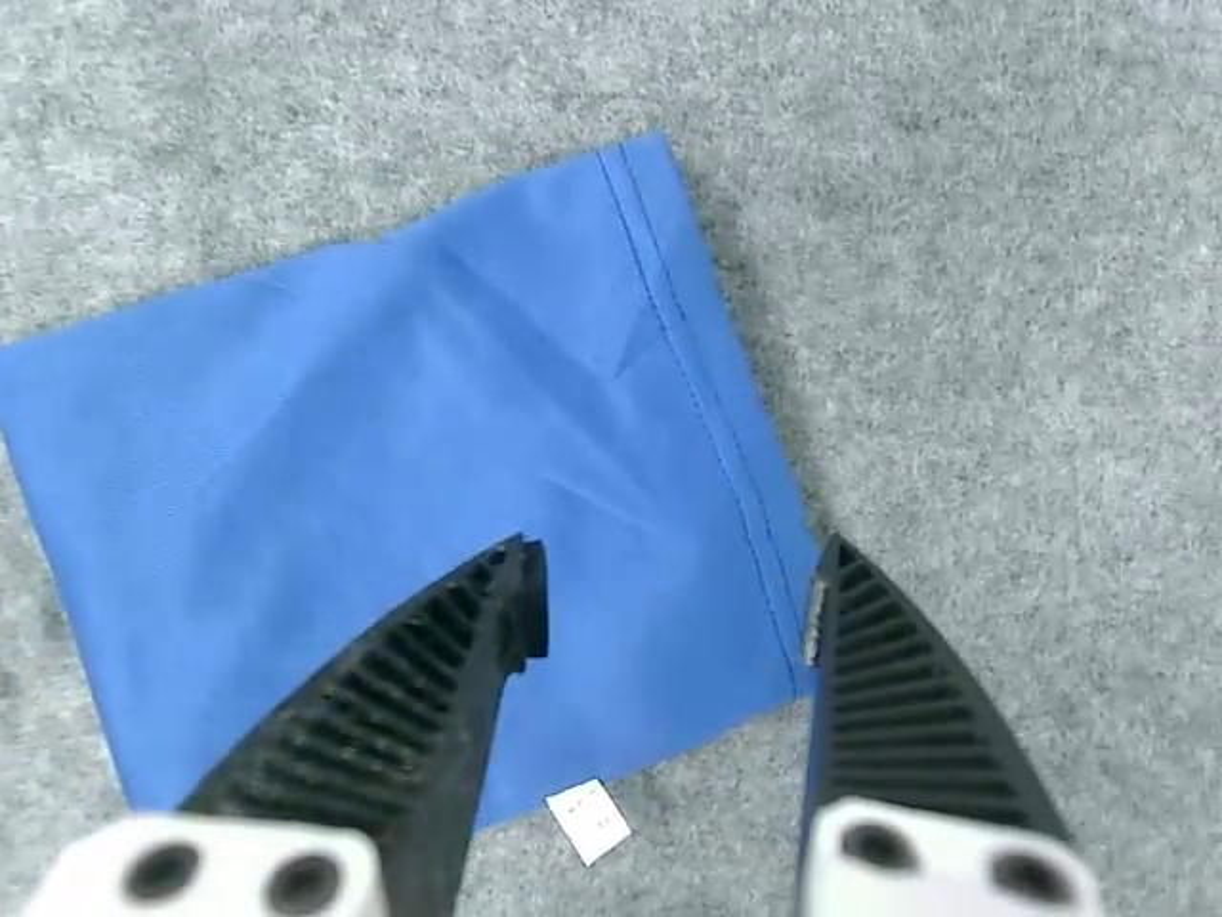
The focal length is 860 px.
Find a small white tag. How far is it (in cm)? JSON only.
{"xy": [587, 820], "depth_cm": 22.0}
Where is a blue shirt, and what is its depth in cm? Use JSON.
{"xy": [382, 438], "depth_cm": 21.4}
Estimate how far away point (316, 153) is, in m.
0.228
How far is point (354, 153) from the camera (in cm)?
22.9
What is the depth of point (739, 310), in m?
0.242
